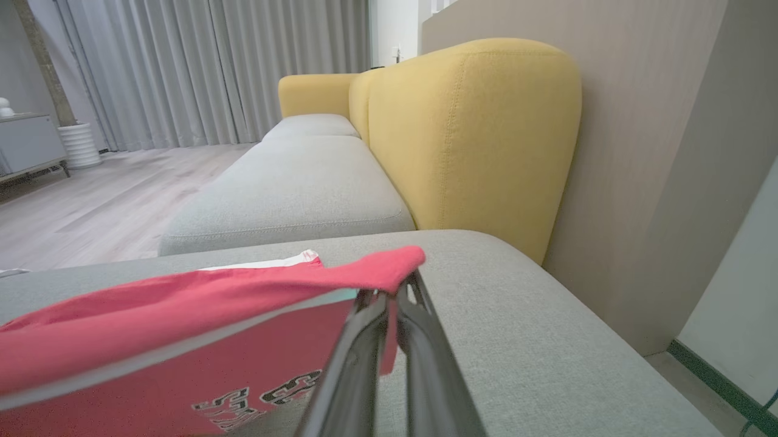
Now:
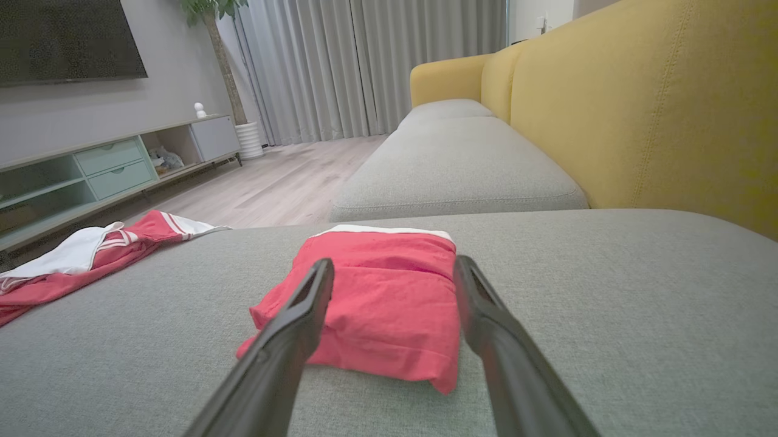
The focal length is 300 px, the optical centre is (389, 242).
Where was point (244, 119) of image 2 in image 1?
[72, 119]
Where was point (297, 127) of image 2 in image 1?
[147, 130]
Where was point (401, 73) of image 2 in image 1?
[270, 79]
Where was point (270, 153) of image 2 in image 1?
[111, 160]
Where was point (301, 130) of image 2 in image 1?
[152, 134]
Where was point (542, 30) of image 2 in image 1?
[397, 59]
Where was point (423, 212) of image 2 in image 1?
[265, 237]
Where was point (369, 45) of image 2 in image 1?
[233, 48]
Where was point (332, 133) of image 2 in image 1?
[193, 139]
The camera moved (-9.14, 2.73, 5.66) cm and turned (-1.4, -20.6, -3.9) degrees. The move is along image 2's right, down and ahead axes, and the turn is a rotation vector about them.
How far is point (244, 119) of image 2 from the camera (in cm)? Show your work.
Same point in image 1: (72, 119)
Lens distortion: too large to triangulate
Estimated depth ≈ 314.8 cm
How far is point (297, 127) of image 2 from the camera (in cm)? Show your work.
Same point in image 1: (147, 130)
Lens distortion: small
With the camera's turn undone = (147, 130) rotated by (1.4, 20.6, 3.9) degrees = (295, 132)
Disparity in y = 132 − 127 = 5 px, too small to triangulate
Estimated depth ≈ 371.6 cm
